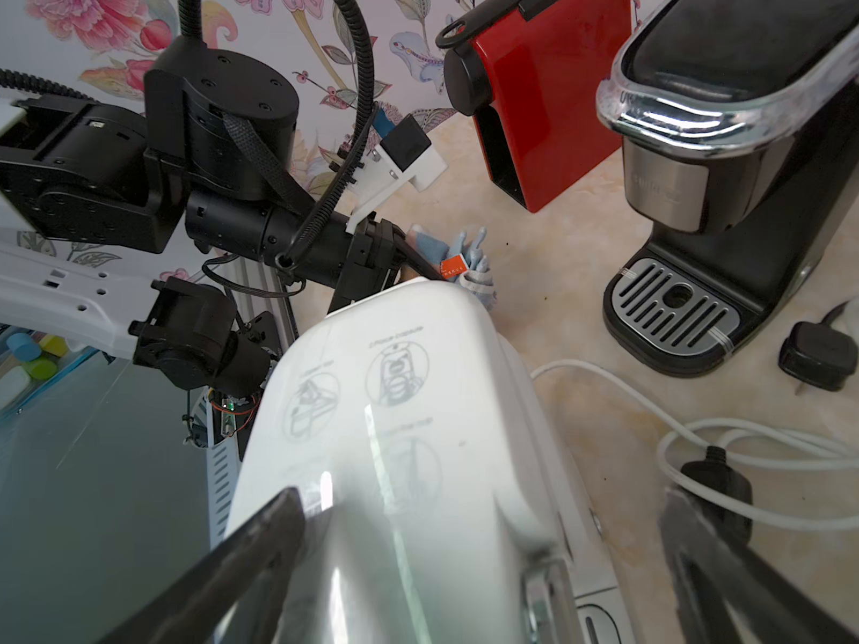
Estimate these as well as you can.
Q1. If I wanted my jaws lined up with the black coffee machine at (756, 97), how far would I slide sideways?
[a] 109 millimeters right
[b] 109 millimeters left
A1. [a] 109 millimeters right

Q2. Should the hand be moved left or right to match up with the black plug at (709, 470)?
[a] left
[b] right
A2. [b] right

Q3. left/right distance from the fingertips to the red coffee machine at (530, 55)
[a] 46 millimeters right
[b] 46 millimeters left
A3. [a] 46 millimeters right

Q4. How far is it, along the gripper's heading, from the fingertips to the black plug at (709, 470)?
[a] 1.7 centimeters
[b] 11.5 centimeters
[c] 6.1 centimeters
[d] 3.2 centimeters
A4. [b] 11.5 centimeters

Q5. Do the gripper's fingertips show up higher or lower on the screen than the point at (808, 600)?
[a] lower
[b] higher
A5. [b] higher

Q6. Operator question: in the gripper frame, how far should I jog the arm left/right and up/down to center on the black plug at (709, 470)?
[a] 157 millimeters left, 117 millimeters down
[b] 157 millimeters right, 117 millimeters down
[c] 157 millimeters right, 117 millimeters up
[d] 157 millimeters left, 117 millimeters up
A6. [b] 157 millimeters right, 117 millimeters down

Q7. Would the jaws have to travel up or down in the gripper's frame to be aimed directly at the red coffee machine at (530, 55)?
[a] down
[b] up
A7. [b] up

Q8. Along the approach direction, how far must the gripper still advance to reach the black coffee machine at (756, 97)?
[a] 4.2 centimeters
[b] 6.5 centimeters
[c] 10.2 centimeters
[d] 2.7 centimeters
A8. [c] 10.2 centimeters

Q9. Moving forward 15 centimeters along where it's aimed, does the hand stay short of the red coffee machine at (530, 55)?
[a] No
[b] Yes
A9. [b] Yes

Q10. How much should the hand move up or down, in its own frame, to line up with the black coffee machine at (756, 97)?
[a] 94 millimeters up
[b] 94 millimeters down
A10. [a] 94 millimeters up

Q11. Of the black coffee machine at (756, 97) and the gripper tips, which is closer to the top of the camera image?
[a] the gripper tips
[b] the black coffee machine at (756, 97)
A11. [b] the black coffee machine at (756, 97)

